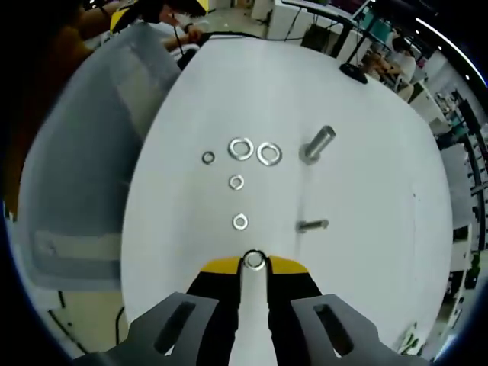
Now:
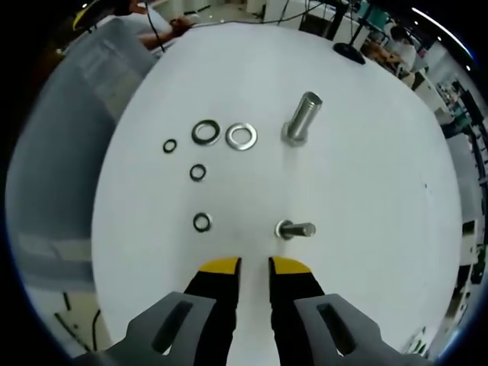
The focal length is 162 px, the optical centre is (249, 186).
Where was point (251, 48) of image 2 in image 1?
[269, 68]
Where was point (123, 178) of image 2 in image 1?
[162, 183]
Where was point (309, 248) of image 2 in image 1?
[320, 243]
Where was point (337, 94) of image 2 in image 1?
[343, 117]
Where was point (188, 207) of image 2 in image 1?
[227, 209]
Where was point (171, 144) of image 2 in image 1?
[210, 156]
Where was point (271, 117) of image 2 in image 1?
[291, 138]
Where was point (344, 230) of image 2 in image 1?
[345, 229]
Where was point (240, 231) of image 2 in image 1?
[270, 229]
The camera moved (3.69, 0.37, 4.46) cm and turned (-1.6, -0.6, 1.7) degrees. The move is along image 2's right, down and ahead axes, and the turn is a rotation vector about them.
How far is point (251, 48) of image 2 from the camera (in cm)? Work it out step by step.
Same point in image 1: (269, 68)
Lens distortion: too large to triangulate
Estimated depth ≈ 23.6 cm
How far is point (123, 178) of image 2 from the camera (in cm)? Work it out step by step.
Same point in image 1: (162, 183)
Lens distortion: too large to triangulate
Estimated depth ≈ 15.4 cm
